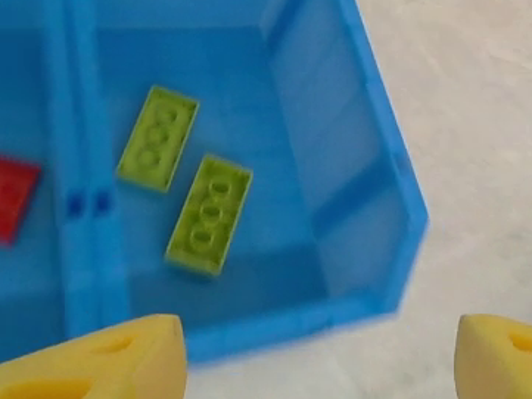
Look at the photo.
[INFO] fingertips to the lime green lego at [201, 239]: 0.25 meters
